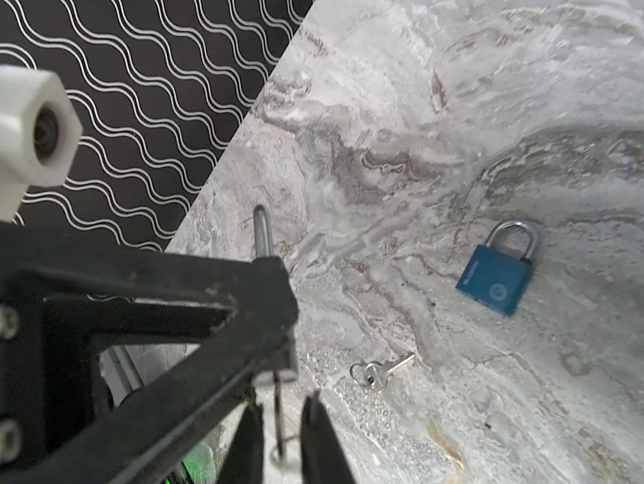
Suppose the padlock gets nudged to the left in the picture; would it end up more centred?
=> yes
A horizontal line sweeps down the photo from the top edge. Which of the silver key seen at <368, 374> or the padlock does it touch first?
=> the padlock
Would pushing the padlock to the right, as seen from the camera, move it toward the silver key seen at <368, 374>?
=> no
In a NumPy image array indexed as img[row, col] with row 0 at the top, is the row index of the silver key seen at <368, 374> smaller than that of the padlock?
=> no
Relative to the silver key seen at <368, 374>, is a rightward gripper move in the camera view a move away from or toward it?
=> toward
